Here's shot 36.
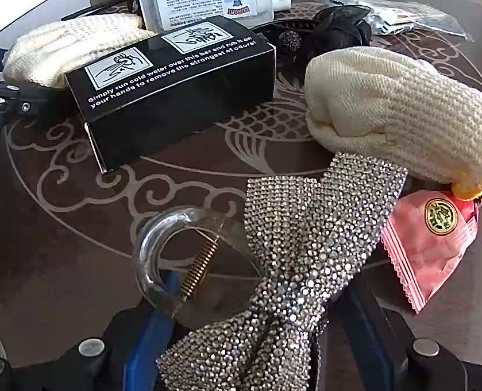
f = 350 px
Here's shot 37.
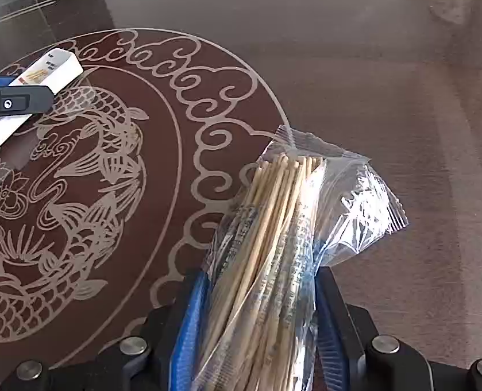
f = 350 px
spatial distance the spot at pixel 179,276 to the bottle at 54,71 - 173 mm
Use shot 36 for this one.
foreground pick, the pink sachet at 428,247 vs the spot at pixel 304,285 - the spot at pixel 304,285
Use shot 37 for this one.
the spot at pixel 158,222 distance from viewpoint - 149 mm
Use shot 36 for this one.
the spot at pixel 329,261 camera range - 96 mm
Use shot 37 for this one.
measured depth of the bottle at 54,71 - 208 mm
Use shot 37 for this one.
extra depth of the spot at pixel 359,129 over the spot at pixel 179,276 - 27 mm
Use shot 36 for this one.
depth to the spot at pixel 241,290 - 128 mm
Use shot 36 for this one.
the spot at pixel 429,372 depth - 63 mm
